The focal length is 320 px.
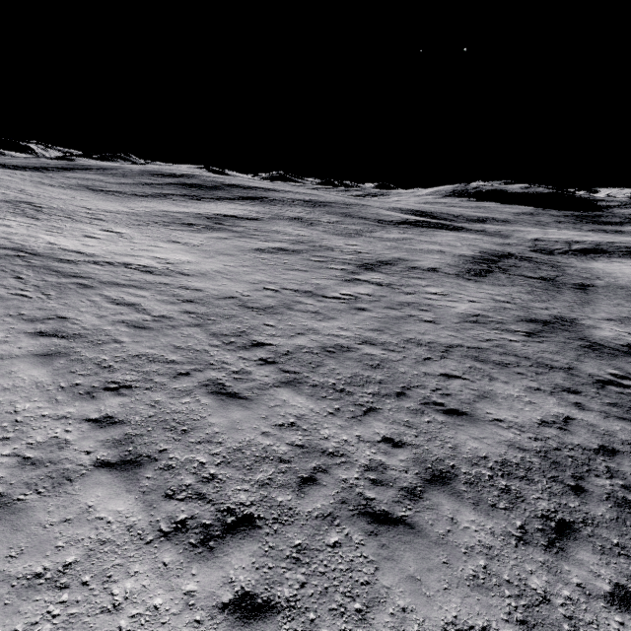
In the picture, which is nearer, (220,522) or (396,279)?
(220,522)

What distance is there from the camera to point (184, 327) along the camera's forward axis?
1027cm

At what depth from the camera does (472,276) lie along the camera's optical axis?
935 inches

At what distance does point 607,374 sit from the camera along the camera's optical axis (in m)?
11.9

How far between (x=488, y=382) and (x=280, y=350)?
22.4 ft

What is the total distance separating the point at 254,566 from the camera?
4367 millimetres

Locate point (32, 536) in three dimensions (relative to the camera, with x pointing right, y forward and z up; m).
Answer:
(-3.66, 4.07, -2.86)

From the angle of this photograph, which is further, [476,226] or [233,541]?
[476,226]

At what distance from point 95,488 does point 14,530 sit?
0.93m

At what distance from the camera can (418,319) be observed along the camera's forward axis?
14531 millimetres

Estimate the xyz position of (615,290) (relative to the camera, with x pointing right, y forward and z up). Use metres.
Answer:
(23.48, 24.67, 1.97)

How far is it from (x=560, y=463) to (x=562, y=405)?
303 centimetres

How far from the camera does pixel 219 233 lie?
28.6 meters

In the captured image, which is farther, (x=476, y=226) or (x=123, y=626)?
(x=476, y=226)

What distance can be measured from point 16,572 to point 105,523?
0.93 m

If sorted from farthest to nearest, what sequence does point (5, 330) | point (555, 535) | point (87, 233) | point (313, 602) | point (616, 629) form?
point (87, 233) → point (5, 330) → point (555, 535) → point (616, 629) → point (313, 602)

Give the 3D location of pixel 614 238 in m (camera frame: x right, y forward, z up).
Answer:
(48.37, 51.00, 12.51)

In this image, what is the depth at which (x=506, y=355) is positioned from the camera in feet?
40.2

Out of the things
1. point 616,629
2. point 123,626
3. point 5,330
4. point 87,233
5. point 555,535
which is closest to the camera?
point 123,626

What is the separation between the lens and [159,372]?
780 centimetres

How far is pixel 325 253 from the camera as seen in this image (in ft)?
84.1

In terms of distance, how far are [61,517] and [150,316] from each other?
6993mm

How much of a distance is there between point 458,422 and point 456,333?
6305mm
